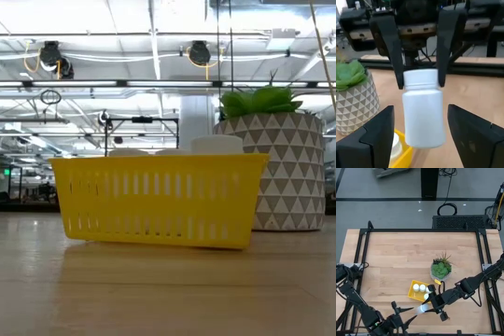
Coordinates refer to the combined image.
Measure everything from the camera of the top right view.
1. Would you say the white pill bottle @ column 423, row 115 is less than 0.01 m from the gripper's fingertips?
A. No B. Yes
A
